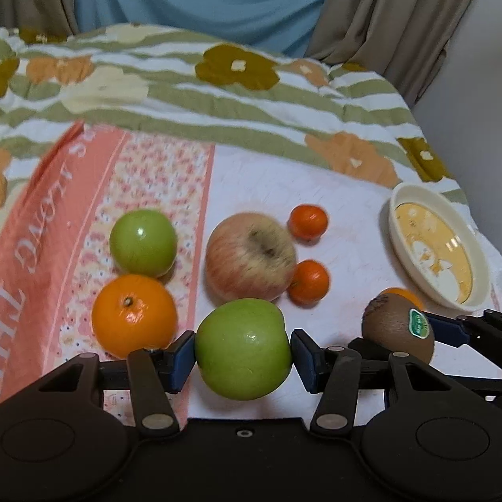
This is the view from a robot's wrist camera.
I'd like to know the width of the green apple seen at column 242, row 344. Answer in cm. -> roughly 4.3cm
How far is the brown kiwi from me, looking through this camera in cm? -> roughly 16.1cm
